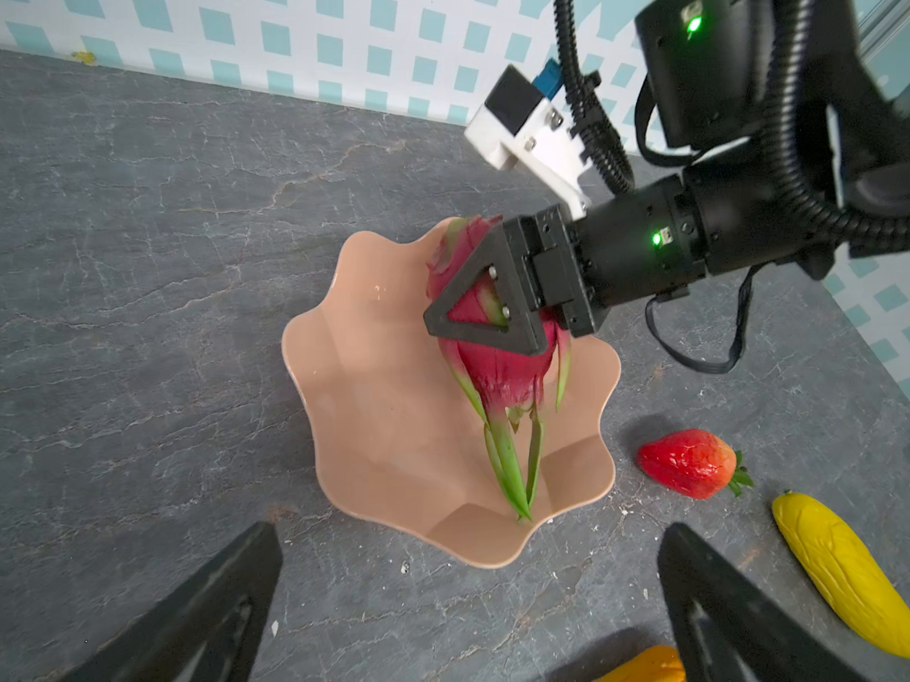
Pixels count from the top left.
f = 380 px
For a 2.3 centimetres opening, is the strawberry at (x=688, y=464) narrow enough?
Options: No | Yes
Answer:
No
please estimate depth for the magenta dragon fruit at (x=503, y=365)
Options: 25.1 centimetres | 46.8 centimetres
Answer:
25.1 centimetres
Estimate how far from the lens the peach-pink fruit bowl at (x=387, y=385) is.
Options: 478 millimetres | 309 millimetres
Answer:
309 millimetres
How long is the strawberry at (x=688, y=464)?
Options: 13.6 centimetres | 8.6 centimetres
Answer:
8.6 centimetres
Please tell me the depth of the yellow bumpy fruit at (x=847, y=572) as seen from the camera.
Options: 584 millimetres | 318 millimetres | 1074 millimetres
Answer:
318 millimetres
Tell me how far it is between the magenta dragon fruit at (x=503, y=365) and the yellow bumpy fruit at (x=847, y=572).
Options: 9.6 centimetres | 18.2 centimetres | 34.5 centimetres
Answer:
34.5 centimetres
